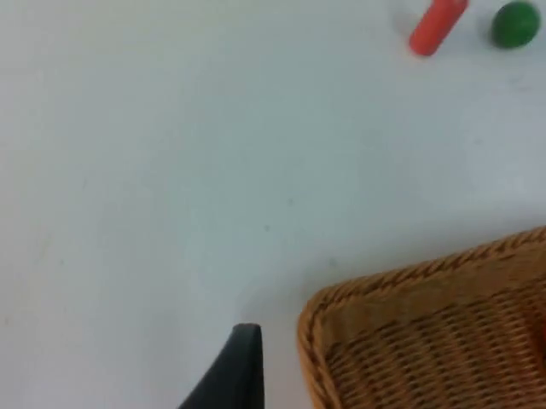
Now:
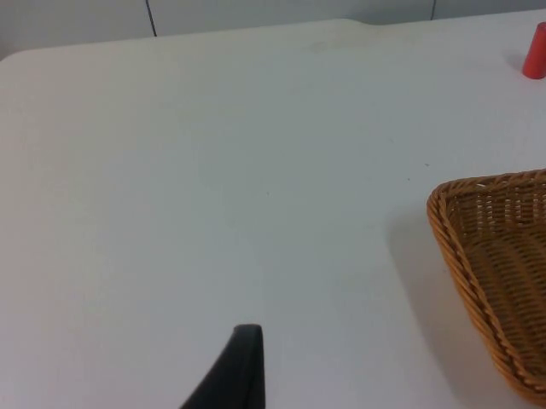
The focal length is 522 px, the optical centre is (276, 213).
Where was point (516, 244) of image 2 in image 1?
[395, 338]
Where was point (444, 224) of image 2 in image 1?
[317, 367]
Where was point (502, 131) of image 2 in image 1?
[382, 143]
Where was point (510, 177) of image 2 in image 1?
[400, 276]
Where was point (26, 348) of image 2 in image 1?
out of view
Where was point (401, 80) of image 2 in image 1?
[260, 44]
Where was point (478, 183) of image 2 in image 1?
[363, 289]
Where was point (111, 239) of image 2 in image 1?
out of view
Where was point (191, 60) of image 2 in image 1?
out of view
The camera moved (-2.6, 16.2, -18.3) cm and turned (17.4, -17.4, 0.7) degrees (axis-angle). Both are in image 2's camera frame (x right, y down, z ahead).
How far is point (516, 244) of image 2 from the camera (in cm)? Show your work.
Same point in image 1: (395, 338)
Lens distortion: small
With the camera's turn undone = (395, 338) rotated by (-17.4, 17.4, -0.7) degrees = (618, 557)
Disparity in y = 557 - 244 = 313 px
Pixels from centre = 557 - 213 = 344 px
Depth = (focal length * move down - pixels from centre * move ahead) / disparity = (522 * 16.2 - 344 * (-18.3)) / 313 = (8456.4 - (-6295.2)) / 313 = 14751.6 / 313 = 47.1 cm
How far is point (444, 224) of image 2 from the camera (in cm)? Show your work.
Same point in image 1: (317, 367)
Lens distortion: small
With the camera's turn undone = (317, 367) rotated by (-17.4, 17.4, -0.7) degrees = (512, 585)
Disparity in y = 585 - 224 = 361 px
Pixels from centre = 585 - 213 = 372 px
Depth = (focal length * move down - pixels from centre * move ahead) / disparity = (522 * 16.2 - 372 * (-18.3)) / 361 = (8456.4 - (-6807.6)) / 361 = 15264 / 361 = 42.3 cm
